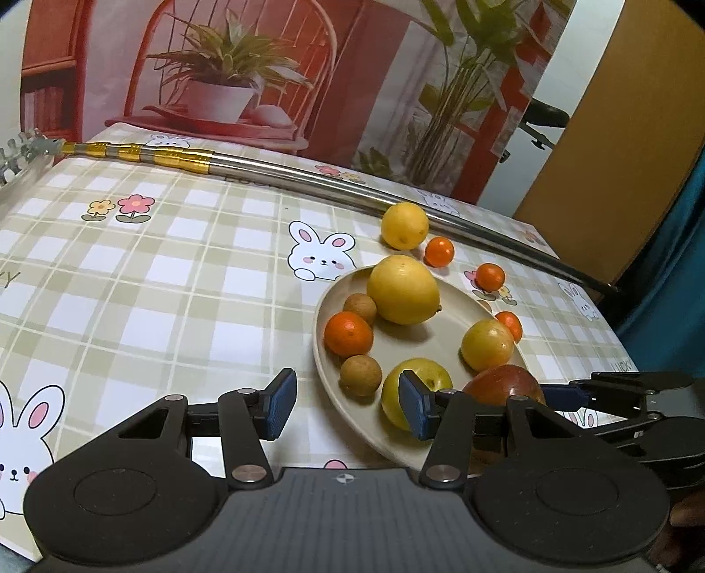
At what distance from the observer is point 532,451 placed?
62 mm

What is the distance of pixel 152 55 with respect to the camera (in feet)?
1.405

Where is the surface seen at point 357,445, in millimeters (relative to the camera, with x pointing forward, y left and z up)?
(194, -7, -93)

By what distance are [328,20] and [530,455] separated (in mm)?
711

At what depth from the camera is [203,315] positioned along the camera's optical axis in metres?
0.225

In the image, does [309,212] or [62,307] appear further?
[309,212]

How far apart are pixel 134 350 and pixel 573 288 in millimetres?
667

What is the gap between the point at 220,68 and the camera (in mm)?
497

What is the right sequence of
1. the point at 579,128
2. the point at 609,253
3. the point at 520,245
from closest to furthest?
the point at 520,245
the point at 579,128
the point at 609,253

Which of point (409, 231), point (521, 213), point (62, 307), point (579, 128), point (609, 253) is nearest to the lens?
point (62, 307)

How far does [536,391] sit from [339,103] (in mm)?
662

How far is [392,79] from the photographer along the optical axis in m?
0.589

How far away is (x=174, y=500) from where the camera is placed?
4.7cm

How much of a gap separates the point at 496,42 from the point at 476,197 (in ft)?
1.449

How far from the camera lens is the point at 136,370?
17.5cm

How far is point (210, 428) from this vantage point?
0.087 meters

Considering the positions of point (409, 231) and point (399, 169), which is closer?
point (409, 231)

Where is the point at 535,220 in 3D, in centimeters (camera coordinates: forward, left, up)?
(69.2, -46.2, 19.0)

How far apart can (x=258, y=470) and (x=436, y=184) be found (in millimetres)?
849

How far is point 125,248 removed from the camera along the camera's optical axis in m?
0.239

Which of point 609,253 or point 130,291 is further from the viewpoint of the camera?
point 609,253

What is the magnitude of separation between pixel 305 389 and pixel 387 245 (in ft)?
0.728

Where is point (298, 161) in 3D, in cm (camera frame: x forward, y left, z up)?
(48.7, 7.4, 21.7)
